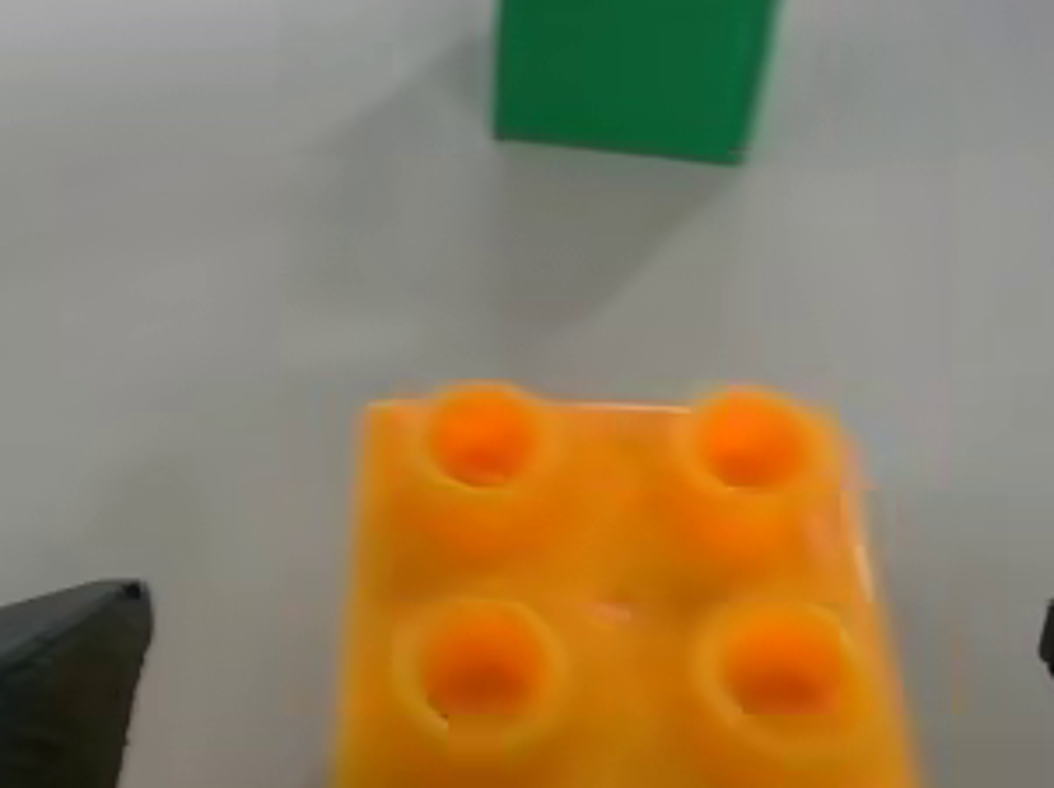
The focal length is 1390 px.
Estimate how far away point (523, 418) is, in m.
0.10
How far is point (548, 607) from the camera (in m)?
0.09
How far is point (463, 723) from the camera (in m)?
0.08
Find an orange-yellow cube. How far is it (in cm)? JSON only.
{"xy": [625, 761], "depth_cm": 8.2}
